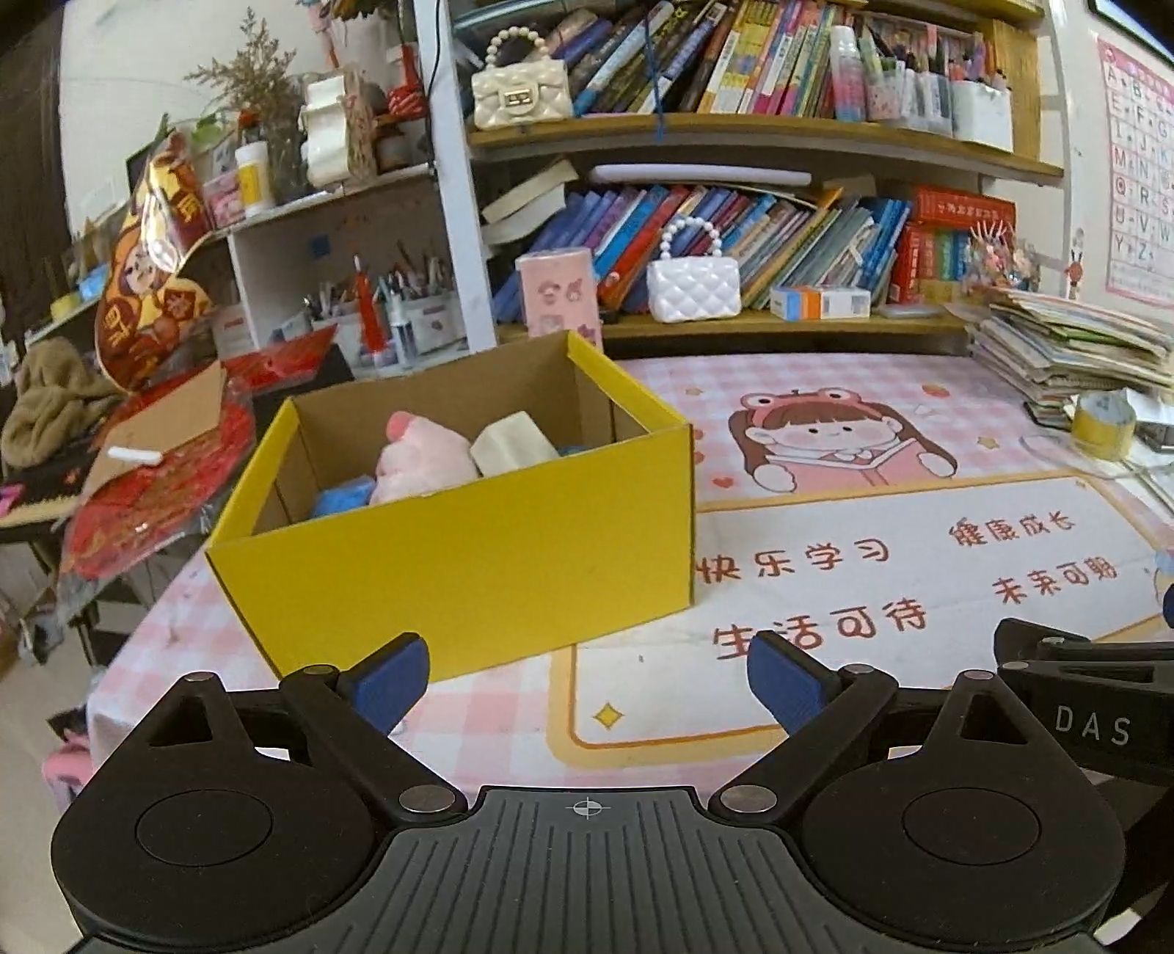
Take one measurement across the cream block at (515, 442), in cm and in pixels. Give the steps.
Physical span ≈ 4.9 cm
Endpoints: (472, 457), (543, 433)
Span in pixels = √((543 - 472)² + (457 - 433)²) = 75 px
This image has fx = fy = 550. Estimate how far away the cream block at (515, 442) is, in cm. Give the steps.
Distance = focal length · physical span / span in pixels = 550 · 4.9 / 75 = 35.9 cm
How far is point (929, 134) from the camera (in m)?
0.511
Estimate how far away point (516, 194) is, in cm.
65.4
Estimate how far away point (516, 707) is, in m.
0.267
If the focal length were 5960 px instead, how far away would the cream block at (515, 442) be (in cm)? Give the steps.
Distance = focal length · physical span / span in pixels = 5960 · 4.9 / 75 = 389.4 cm
